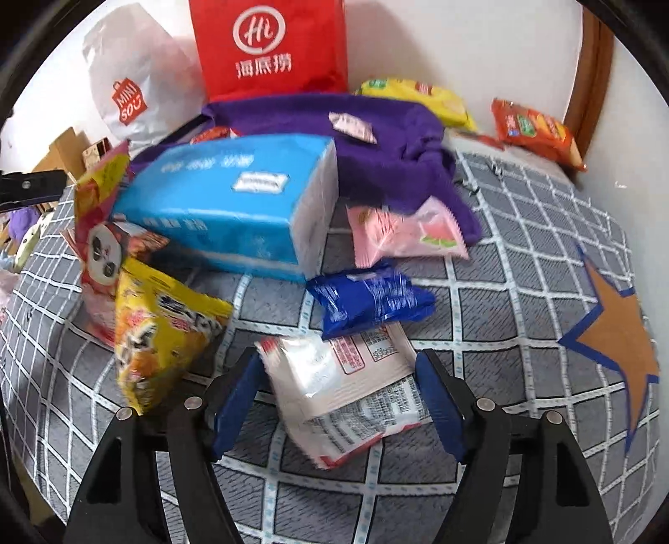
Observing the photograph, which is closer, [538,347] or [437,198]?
[538,347]

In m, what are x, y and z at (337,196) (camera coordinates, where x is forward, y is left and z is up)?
(0.186, 0.002, 0.066)

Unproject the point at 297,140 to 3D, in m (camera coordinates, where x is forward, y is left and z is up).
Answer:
(0.141, 0.026, 0.090)

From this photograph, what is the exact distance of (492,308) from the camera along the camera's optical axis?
136mm

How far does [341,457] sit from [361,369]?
1.59 inches

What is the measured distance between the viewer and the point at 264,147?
13.6cm

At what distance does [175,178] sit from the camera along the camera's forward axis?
12.8 cm

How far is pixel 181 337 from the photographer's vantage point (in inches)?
3.67

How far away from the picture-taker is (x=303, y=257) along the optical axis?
0.424 feet

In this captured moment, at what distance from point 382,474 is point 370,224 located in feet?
0.45

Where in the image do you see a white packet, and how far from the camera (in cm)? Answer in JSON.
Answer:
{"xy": [334, 384], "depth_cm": 9.9}

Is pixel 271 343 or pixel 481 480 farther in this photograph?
pixel 271 343

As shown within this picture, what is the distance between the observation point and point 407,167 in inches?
6.36

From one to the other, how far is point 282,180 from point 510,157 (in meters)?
0.33

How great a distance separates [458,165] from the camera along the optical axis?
0.728 ft

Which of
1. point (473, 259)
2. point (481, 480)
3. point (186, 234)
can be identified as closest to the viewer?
point (481, 480)

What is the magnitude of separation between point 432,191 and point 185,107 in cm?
44.4

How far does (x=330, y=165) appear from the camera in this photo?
148 millimetres
